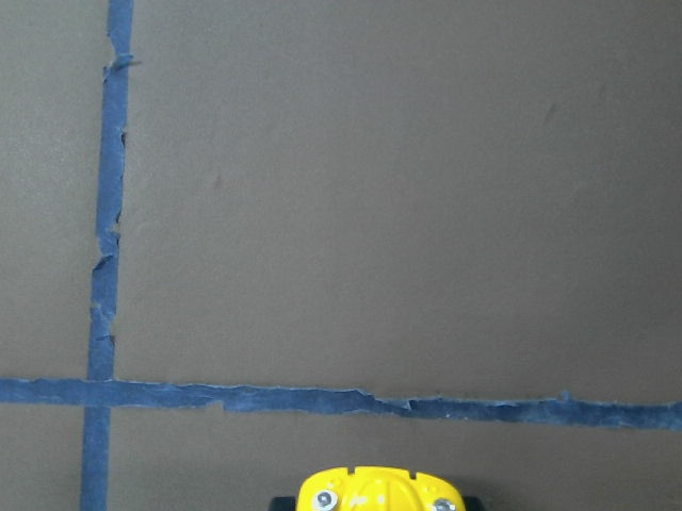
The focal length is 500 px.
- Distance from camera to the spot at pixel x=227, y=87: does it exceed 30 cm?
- no
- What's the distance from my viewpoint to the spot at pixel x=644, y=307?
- about 17.4 cm
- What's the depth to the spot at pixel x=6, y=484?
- about 18.7 cm
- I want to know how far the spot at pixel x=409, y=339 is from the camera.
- about 17.9 cm
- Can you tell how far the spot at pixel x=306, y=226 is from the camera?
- about 18.6 cm
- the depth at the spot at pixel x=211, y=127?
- about 19.2 cm
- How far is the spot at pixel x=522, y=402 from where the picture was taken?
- about 17.4 cm
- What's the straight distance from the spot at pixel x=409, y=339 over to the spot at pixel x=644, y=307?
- about 8.3 cm
